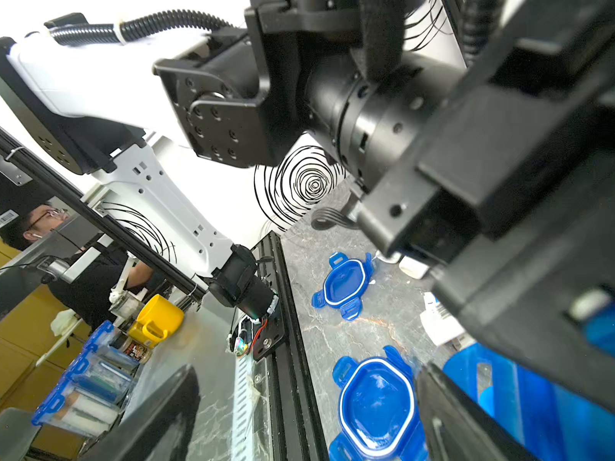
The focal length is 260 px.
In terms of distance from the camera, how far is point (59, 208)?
72.6cm

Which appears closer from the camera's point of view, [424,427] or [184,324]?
[424,427]

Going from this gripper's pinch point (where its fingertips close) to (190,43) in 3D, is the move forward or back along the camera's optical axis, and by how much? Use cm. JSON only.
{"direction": "forward", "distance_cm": 5.6}

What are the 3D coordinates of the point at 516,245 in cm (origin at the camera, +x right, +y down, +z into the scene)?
(4.7, 0.3, 5.8)

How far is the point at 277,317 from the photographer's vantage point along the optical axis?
46.1cm

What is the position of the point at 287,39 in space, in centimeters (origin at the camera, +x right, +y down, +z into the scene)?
(-0.9, -8.3, 11.9)

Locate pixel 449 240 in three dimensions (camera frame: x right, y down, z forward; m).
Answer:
(0.036, 0.002, 0.065)

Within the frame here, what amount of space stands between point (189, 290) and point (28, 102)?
63.8 centimetres

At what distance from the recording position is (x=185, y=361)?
592 mm

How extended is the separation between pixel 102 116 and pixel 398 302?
35.9cm

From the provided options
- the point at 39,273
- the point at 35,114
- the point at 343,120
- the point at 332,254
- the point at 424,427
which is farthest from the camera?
the point at 39,273

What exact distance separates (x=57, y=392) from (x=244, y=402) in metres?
0.52

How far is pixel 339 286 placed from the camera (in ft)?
1.37

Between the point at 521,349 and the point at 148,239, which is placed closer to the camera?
the point at 521,349

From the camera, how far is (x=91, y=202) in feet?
2.10

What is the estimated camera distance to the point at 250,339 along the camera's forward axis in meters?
0.46

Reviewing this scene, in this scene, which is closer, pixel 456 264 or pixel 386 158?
pixel 456 264

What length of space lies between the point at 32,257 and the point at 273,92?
0.86m

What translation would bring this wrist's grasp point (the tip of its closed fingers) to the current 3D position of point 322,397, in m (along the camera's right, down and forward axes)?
(0.017, 0.137, 0.216)

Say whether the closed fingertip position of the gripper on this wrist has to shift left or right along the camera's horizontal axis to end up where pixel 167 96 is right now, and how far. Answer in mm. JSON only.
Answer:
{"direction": "left", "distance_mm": 83}

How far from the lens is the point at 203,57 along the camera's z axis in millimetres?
140

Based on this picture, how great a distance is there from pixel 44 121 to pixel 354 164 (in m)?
0.30

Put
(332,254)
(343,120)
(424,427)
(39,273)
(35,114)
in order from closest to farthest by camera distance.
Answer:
(424,427)
(343,120)
(35,114)
(332,254)
(39,273)

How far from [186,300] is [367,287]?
734 millimetres

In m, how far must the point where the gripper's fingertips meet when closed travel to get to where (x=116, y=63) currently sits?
0.21

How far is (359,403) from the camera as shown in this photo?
27.5cm

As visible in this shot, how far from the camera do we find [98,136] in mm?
280
